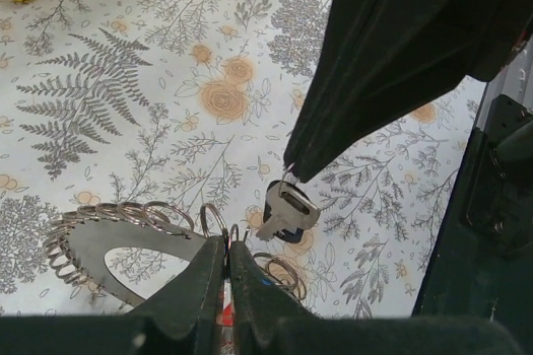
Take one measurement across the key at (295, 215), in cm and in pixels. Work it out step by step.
Real size ≈ 2.4 cm
Edges: (265, 208), (317, 220)
Apparent size = √((317 - 265)² + (220 - 208)²) = 53 px
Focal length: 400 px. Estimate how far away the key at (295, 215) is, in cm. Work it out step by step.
Distance = focal length × real size / apparent size = 400 × 2.4 / 53 = 18.1 cm
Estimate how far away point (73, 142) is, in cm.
31.4
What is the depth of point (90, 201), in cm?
29.9
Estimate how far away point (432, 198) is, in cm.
38.3
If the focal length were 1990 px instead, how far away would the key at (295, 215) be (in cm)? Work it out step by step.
Distance = focal length × real size / apparent size = 1990 × 2.4 / 53 = 90.1 cm
